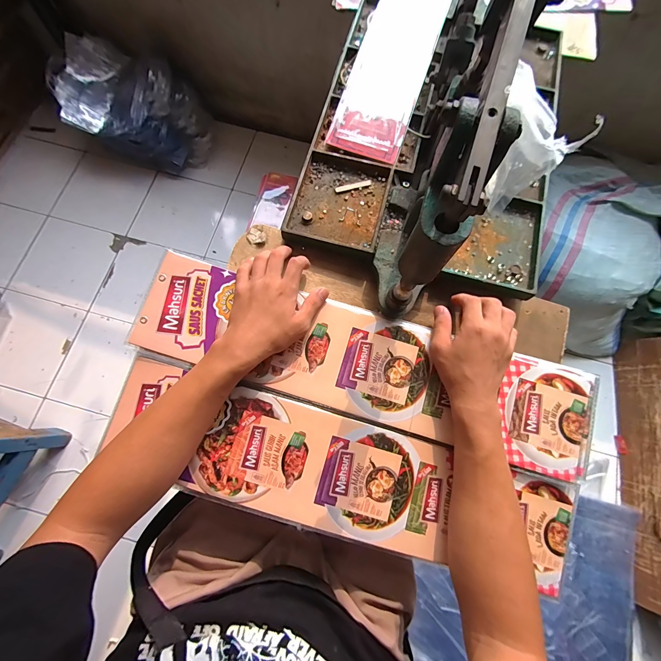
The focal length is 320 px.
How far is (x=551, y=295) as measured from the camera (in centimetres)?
99.8

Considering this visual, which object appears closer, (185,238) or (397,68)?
(397,68)

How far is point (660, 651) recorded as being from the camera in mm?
948

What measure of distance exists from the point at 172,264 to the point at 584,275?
3.691 ft

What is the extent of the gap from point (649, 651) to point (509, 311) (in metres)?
1.380

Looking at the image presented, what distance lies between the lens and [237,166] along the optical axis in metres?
1.471

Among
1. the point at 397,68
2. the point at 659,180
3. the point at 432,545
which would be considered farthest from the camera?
the point at 659,180

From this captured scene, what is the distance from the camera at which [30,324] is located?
1215 mm

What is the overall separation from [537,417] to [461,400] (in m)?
0.122

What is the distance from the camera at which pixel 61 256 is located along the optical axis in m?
1.320

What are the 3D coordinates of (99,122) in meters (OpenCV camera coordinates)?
(-0.942, -0.849, 1.288)

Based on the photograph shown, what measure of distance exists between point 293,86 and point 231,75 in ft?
0.827

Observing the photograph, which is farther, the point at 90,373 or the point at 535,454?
the point at 90,373

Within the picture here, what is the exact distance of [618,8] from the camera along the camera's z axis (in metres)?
0.647

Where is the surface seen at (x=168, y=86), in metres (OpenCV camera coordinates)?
(-0.606, -0.911, 1.182)

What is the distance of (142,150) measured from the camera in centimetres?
128.5

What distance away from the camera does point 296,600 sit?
38.5 centimetres

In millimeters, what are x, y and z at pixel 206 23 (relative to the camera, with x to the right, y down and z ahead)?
(-436, -1083, 1117)

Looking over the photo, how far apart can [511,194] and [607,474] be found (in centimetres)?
118.4

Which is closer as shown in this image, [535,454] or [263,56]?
[535,454]

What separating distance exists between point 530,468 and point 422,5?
0.749 meters

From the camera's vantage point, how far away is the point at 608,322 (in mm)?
1070

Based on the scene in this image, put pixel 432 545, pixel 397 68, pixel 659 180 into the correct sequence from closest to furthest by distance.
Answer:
pixel 432 545, pixel 397 68, pixel 659 180
